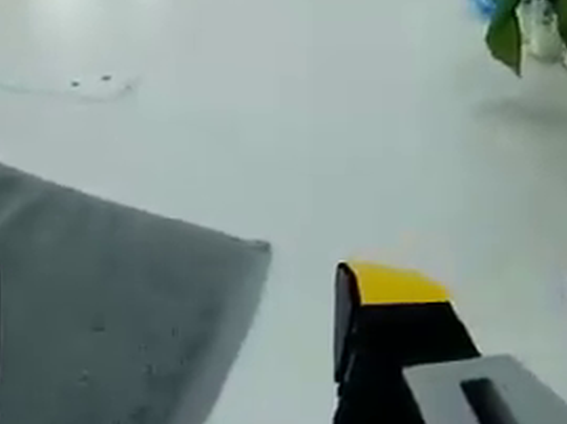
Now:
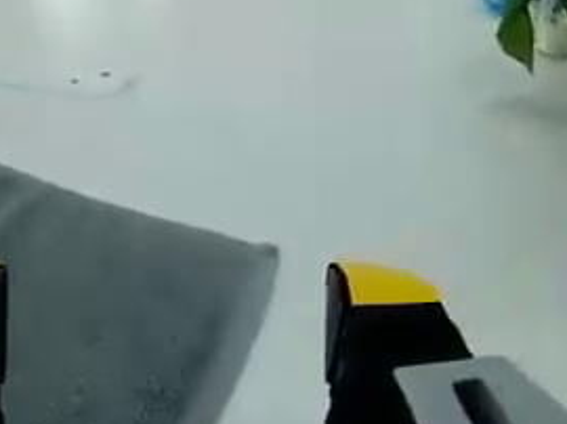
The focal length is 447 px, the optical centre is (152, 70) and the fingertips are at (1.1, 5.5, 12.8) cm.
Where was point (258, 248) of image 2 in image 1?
[252, 244]
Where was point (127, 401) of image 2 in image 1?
[128, 388]
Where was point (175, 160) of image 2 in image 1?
[173, 161]
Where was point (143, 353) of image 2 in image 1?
[145, 343]
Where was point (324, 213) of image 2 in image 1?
[319, 211]
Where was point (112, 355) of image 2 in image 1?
[114, 346]
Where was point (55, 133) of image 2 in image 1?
[57, 135]
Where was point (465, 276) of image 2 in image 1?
[460, 274]
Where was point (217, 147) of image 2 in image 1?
[214, 149]
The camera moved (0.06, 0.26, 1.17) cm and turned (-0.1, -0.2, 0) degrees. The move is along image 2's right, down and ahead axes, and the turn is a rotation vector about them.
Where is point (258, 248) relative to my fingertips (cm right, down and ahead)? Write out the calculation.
Same point in image 1: (252, 244)
Lens distortion: too large to triangulate
Depth ≈ 22.0 cm
Right of the camera ≈ 5.7 cm
Down from the camera ≈ 9.5 cm
Offset = (right, down, depth) - fingertips = (5.7, 9.5, 22.0) - (1.1, 5.5, 12.8) = (4.6, 4.0, 9.2) cm
Is that point where the fingertips would close? no
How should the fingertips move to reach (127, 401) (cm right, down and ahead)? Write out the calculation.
Same point in image 1: (128, 388)
Lens distortion: too large to triangulate
Depth ≈ 14.7 cm
Right of the camera ≈ -1.1 cm
Down from the camera ≈ 13.8 cm
Offset = (right, down, depth) - fingertips = (-1.1, 13.8, 14.7) - (1.1, 5.5, 12.8) = (-2.2, 8.3, 1.9) cm
Is that point where the fingertips would close? no
